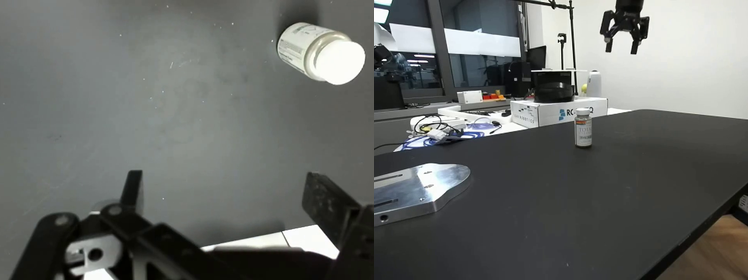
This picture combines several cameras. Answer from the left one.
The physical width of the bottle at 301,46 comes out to 5 cm.
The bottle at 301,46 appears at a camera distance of 32 cm.
